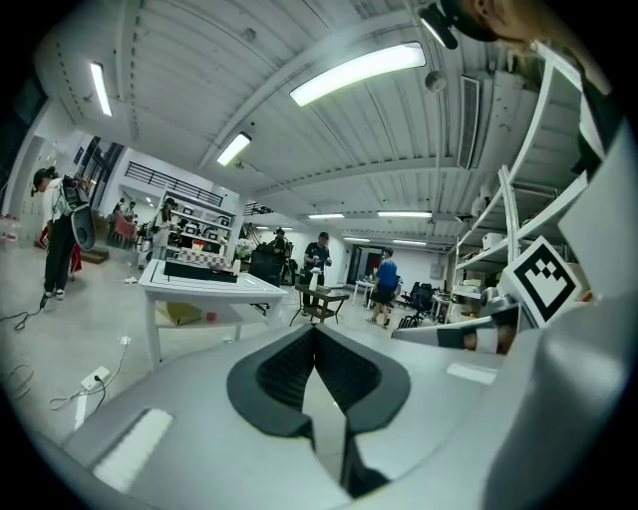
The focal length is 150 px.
**Determine the distance from point x=258, y=273 to point x=351, y=234. Measure in centimeters. A rough figure will do. Spell it out.**
three hundred ninety-seven centimetres

**From the camera, how far is point x=360, y=196 in centimeters? A rough figure will do. Spell it out.**
three hundred sixty-three centimetres

**distance from camera to point x=351, y=234 in centimeters? A rough figure will do. Spell it out.**
five hundred sixty centimetres

**Point x=332, y=281 or point x=258, y=273, which one's closer?**
point x=258, y=273

**How much distance separates the camera from point x=206, y=245 in centimeters? A rough figure will do. Spell it out.**
three hundred thirty-nine centimetres

**Is point x=209, y=147 more remote from the camera than point x=203, y=282?**
yep

